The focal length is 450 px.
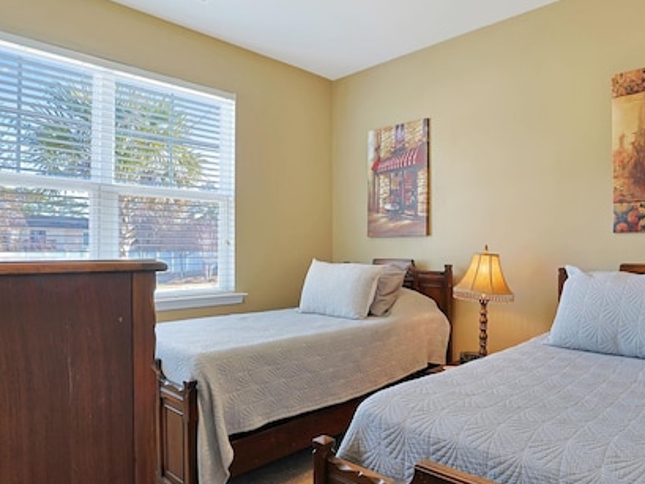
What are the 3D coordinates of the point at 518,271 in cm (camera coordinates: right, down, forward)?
(130, 20, 292)

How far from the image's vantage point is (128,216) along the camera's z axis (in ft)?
10.1

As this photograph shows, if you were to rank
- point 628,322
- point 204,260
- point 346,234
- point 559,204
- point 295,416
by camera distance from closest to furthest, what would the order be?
1. point 628,322
2. point 295,416
3. point 559,204
4. point 204,260
5. point 346,234

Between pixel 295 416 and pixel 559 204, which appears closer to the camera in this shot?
pixel 295 416

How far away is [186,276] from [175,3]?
70.9 inches

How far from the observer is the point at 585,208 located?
262 cm

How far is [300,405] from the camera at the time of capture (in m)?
2.29

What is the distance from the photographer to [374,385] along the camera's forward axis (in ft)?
8.74

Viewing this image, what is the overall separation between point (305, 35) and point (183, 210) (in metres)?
1.55

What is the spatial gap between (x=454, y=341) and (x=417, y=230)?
89cm

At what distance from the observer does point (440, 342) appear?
10.4 ft

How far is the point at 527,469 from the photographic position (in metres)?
1.03

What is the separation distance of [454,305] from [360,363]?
3.51 feet

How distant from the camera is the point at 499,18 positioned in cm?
299

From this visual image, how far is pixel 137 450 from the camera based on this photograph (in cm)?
83

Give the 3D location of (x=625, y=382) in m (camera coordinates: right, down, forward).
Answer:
(1.08, 0.50, 1.54)

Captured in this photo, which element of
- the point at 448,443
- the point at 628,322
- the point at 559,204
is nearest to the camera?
the point at 448,443

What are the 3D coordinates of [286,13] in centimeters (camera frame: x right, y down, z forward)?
(-23, -150, 301)

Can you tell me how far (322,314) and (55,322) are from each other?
2.42 metres

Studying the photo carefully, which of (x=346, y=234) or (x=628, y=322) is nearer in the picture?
(x=628, y=322)

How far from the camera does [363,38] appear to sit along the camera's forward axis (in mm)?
3341

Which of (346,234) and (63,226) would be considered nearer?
(63,226)

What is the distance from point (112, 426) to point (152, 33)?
3.00 metres
